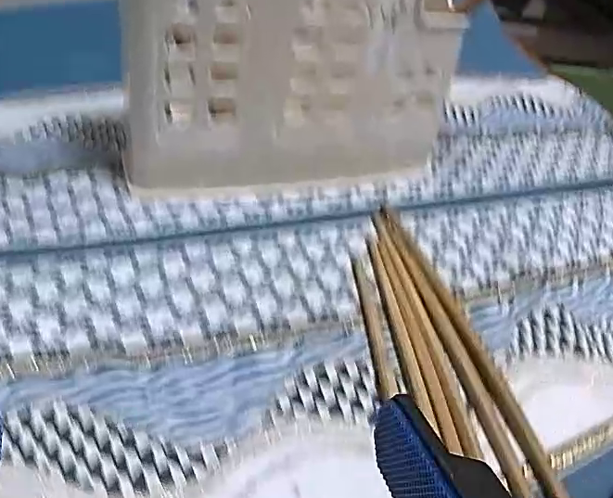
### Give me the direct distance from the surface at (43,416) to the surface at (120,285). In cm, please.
7.7cm

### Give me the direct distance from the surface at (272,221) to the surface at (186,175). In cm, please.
5.2cm

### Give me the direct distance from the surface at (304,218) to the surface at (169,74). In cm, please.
10.9cm

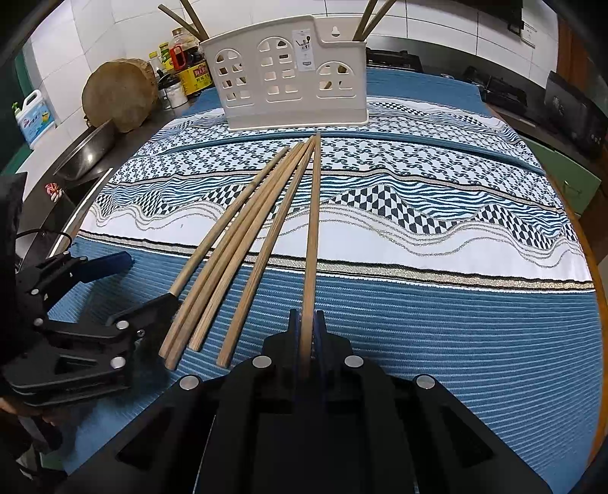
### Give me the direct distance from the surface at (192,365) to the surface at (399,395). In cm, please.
11.8cm

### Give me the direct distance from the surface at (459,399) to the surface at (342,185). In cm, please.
18.0cm

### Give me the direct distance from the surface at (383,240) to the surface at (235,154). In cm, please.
19.6cm

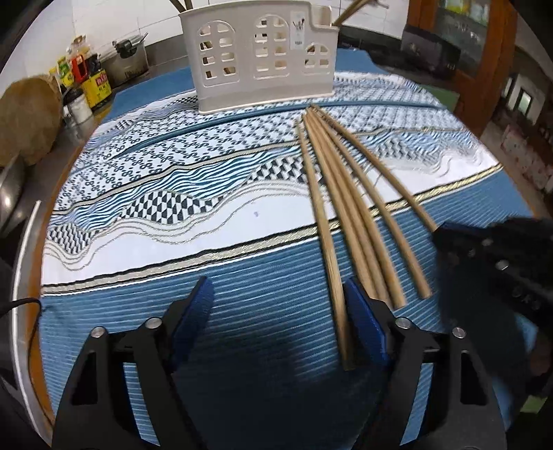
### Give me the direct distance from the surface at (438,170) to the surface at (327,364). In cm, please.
22.3cm

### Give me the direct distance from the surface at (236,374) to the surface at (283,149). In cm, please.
18.5cm

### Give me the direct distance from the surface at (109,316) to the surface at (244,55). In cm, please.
28.1cm

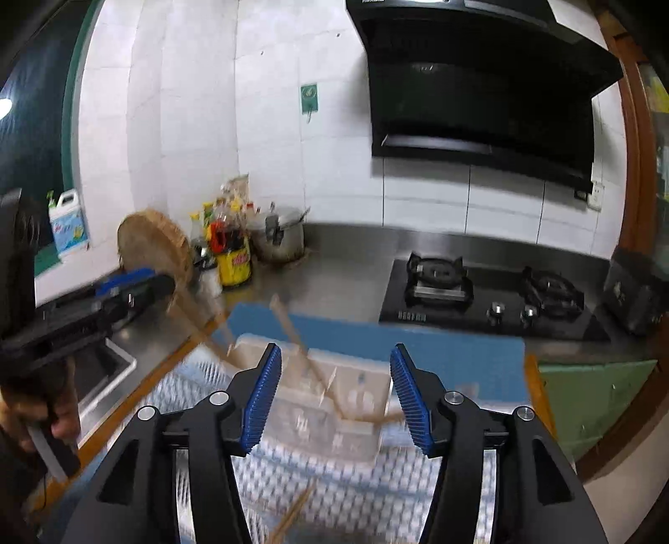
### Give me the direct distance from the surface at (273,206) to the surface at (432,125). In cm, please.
67.2cm

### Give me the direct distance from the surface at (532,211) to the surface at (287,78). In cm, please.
111.6cm

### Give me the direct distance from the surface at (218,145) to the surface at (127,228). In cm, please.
51.3cm

